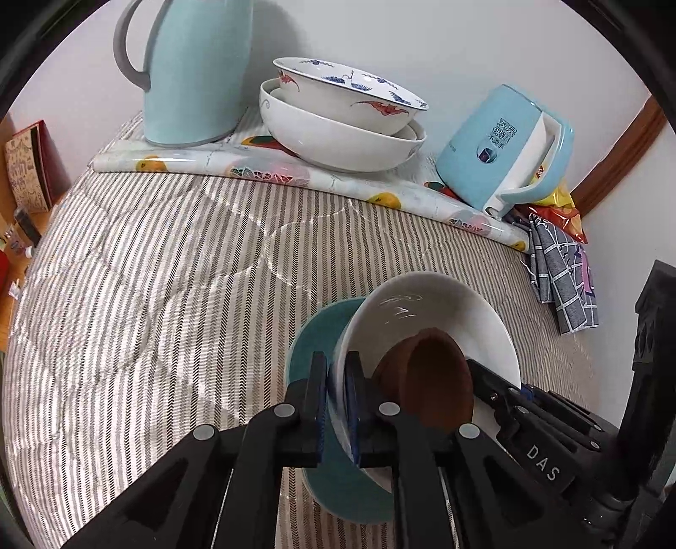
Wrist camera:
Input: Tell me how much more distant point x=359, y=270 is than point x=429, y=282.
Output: About 0.082 m.
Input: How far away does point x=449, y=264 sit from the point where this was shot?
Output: About 0.265 m.
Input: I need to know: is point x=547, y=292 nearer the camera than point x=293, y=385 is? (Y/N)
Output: N.
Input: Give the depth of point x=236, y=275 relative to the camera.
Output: About 0.183 m.
